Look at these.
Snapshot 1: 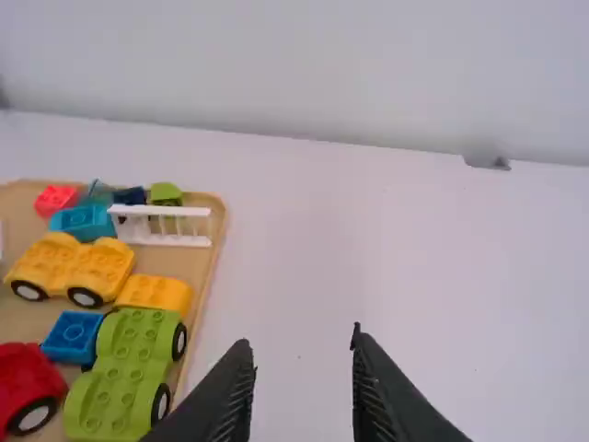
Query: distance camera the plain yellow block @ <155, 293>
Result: 30.4 cm
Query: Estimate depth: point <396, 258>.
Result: 38.7 cm
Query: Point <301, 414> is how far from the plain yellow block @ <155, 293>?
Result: 15.5 cm
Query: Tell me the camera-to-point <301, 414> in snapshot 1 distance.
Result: 26.6 cm
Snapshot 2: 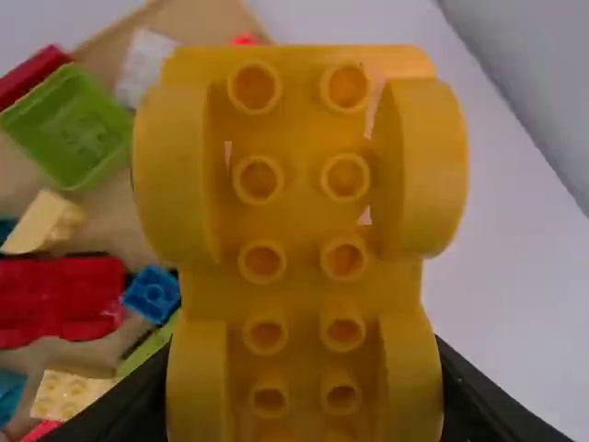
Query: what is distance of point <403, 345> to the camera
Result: 7.4 cm
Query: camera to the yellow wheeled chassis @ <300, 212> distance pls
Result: 7.4 cm
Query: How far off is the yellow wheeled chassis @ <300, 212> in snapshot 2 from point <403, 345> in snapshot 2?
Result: 3.5 cm
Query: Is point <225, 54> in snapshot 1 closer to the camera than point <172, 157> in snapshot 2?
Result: no
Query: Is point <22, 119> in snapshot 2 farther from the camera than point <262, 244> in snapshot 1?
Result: no
